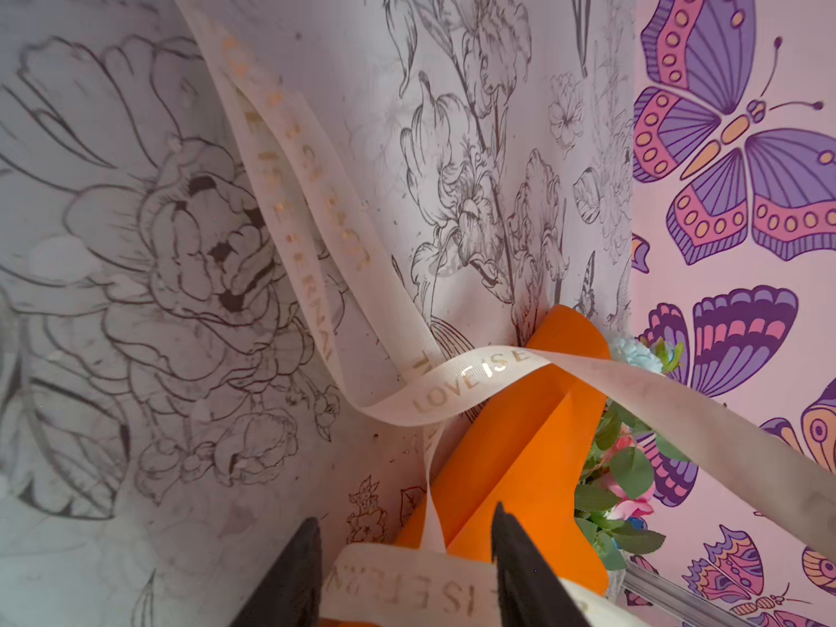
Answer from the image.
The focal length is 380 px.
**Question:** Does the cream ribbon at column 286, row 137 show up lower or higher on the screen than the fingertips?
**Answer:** Higher

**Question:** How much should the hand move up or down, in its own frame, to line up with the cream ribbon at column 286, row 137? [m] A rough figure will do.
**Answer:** Up by 0.08 m

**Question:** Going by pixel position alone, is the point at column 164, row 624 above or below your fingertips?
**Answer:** Below

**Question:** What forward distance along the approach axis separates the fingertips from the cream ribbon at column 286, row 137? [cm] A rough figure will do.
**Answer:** 9 cm

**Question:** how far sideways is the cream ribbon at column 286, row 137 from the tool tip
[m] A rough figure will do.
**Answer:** Left by 0.04 m

